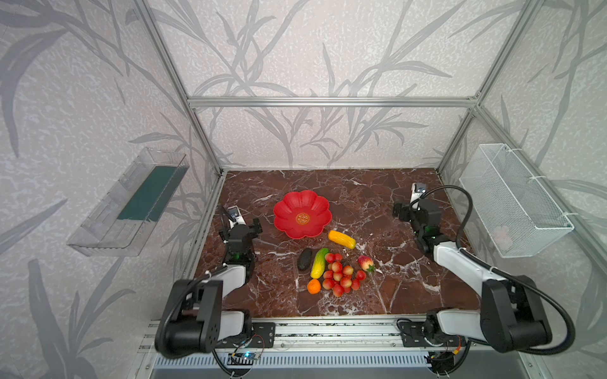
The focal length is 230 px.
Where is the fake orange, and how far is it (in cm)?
(313, 286), 81.6 cm
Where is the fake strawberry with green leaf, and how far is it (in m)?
(366, 263), 0.867 m
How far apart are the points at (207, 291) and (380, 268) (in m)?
0.65
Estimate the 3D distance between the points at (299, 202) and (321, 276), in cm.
36.0
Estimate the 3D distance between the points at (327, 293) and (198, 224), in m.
0.67
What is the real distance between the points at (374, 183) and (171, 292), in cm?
95.7
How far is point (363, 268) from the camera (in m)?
0.87
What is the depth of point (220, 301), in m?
0.47
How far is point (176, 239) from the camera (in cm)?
92.7
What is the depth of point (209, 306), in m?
0.44
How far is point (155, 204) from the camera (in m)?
0.63
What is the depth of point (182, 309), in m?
0.47
